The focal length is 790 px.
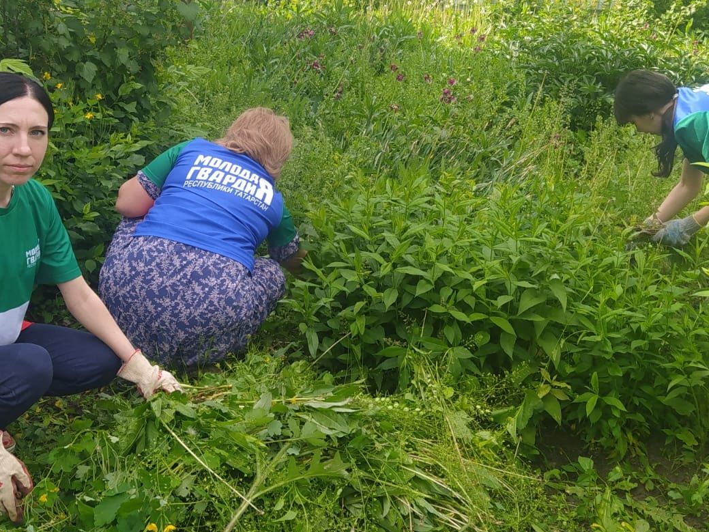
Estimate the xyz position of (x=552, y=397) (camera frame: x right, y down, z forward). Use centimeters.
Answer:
(71, 47, 289)

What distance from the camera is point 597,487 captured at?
2.80 metres

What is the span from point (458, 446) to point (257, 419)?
69 cm

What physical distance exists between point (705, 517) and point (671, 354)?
0.56 meters

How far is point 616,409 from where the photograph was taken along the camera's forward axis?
9.52 ft

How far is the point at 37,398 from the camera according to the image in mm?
2427

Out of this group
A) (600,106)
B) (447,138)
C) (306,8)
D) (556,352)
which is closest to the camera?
(556,352)

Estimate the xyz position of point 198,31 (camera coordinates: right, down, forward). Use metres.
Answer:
(-1.21, -1.81, 6.03)

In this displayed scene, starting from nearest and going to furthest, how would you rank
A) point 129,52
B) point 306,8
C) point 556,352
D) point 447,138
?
point 556,352, point 129,52, point 447,138, point 306,8

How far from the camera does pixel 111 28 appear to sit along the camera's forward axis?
362cm

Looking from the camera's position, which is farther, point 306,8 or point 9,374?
point 306,8

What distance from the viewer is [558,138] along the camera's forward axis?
15.6 ft

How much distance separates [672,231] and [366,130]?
186 cm

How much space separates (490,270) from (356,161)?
1641 mm

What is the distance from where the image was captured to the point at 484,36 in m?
7.63

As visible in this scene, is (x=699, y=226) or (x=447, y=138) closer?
(x=699, y=226)

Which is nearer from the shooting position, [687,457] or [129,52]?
[687,457]

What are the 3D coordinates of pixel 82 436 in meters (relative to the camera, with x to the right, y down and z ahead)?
(-0.80, 0.50, 2.33)

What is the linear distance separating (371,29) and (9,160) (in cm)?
565

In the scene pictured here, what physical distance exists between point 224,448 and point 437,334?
1096 millimetres

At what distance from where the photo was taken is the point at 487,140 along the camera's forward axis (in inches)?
186

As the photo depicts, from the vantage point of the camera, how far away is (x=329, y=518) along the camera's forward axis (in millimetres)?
2098

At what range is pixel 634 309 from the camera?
9.49ft
